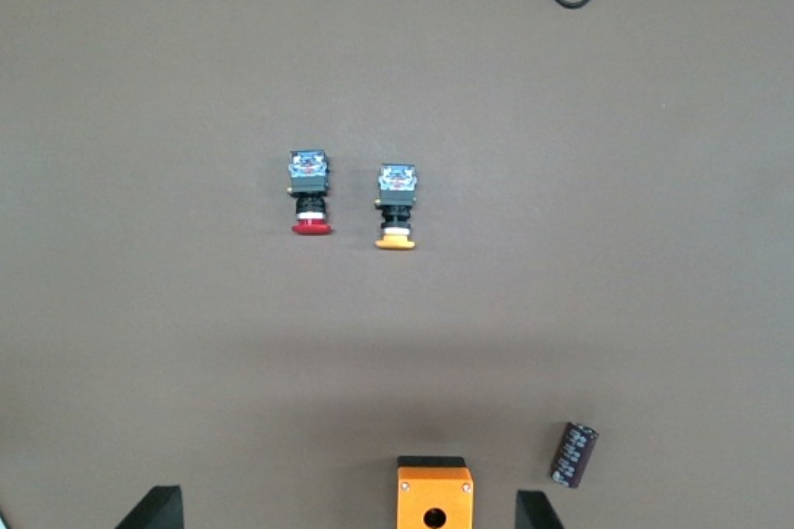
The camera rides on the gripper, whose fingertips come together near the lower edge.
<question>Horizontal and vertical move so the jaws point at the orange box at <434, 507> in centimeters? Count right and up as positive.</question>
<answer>[5.5, -18.4]</answer>
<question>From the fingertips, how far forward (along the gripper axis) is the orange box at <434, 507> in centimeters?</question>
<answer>36.0</answer>
